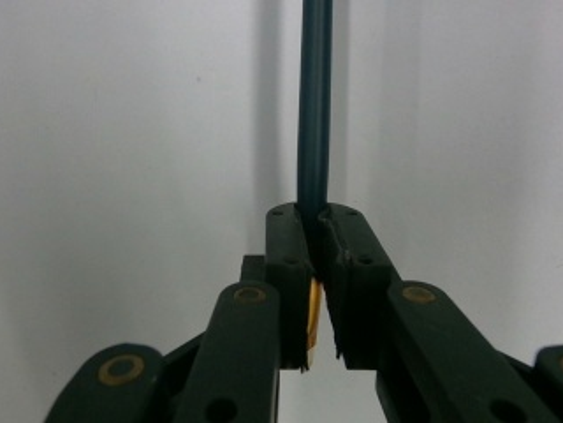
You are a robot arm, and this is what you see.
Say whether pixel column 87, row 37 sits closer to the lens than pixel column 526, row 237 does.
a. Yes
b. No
a

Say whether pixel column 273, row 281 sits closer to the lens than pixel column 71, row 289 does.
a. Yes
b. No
a

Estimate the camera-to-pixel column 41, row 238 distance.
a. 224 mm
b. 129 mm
b

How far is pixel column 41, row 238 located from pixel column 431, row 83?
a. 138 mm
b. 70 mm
a

